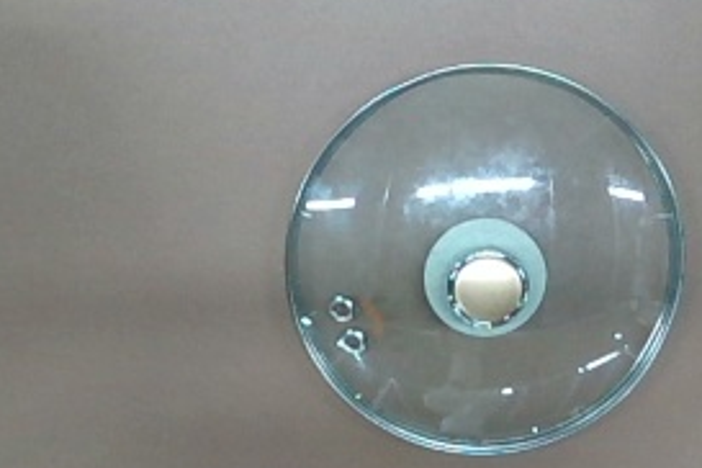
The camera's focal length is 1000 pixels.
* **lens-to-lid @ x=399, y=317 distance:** 60.7cm
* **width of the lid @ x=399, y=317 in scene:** 23.7cm
